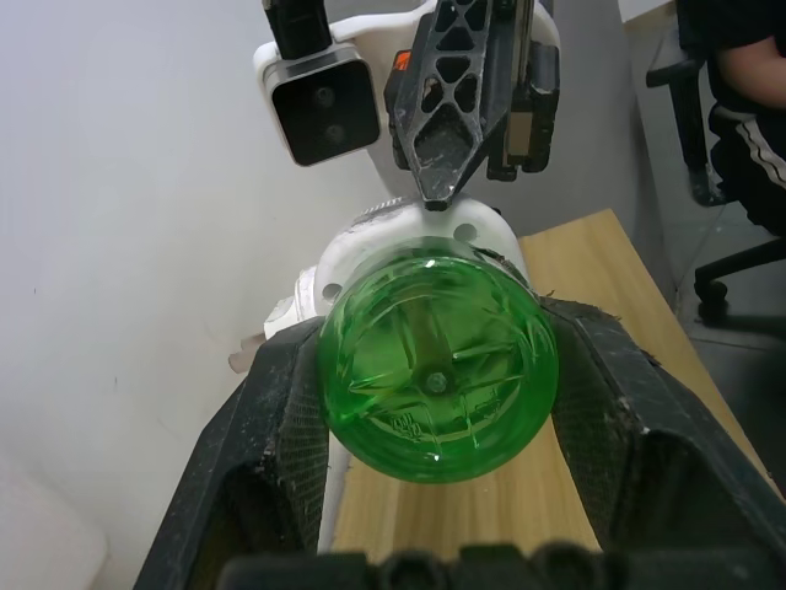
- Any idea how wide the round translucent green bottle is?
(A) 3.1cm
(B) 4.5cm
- B
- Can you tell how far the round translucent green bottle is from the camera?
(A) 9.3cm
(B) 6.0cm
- A
